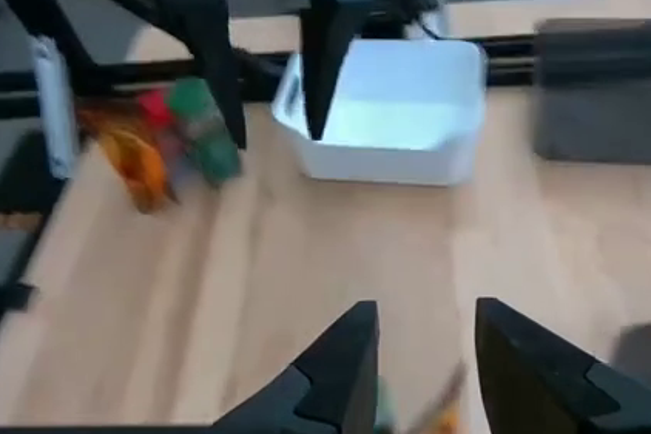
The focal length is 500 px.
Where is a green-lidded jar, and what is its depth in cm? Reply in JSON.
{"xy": [210, 147], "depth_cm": 50.1}
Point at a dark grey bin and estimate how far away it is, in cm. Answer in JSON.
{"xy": [645, 84], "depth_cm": 48.7}
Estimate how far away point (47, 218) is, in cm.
53.1
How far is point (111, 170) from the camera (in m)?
0.566
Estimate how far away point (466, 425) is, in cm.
37.6
